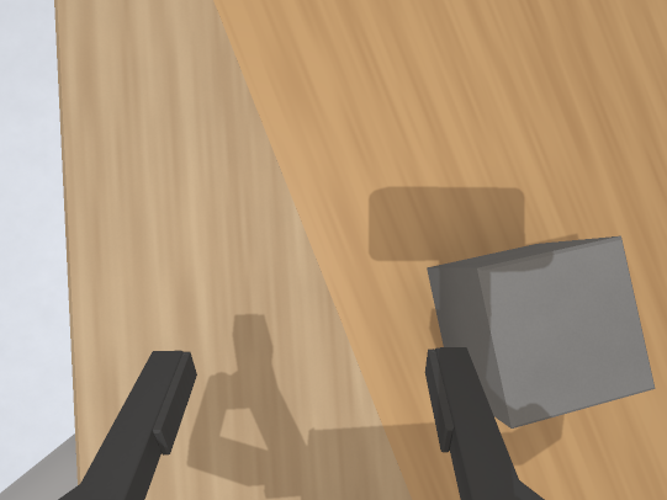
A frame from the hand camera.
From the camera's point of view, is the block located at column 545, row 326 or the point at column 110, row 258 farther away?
The point at column 110, row 258
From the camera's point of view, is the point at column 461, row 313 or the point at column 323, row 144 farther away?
The point at column 323, row 144
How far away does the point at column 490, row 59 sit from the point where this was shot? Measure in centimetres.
19.4 centimetres
